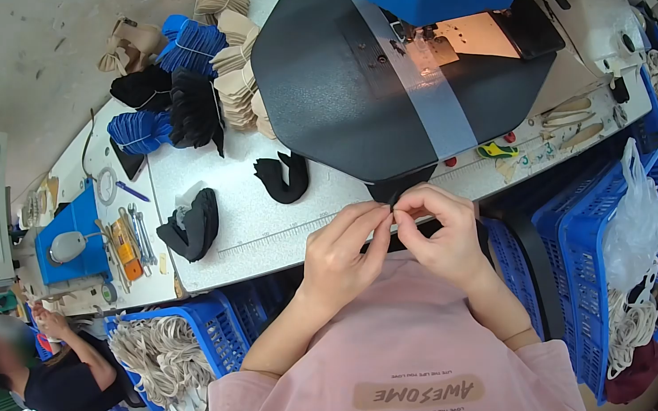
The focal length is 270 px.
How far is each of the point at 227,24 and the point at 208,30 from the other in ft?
0.170

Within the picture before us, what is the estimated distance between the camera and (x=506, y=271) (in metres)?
0.963

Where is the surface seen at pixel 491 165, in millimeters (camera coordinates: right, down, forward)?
(249, -59, 362)

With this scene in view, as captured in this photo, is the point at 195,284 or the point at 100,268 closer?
the point at 195,284

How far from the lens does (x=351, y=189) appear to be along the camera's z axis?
15.83 inches

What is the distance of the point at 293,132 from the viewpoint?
0.228m

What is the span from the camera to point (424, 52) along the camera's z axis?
20.5cm

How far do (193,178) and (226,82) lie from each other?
19.8 centimetres

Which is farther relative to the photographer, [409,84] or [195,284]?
[195,284]

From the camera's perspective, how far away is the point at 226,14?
0.341 meters

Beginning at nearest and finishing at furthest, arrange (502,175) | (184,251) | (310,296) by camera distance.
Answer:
(310,296) < (502,175) < (184,251)

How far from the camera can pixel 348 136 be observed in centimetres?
22.0

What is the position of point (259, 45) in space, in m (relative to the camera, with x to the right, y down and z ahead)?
(-0.068, -0.159, 0.231)

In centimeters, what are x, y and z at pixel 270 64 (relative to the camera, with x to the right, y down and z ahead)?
(-5.4, -13.4, 23.0)

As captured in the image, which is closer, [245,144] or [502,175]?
[502,175]

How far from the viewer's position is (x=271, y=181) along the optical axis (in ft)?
1.338

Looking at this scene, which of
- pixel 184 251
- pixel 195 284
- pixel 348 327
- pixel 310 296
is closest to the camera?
pixel 310 296

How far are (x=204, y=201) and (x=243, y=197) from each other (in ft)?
0.217

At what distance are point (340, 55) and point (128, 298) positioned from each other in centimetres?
68.7

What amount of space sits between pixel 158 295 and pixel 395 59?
0.605 m

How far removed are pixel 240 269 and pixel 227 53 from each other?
0.357 m

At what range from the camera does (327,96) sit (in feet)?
0.728

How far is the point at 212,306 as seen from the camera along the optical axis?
1.871ft
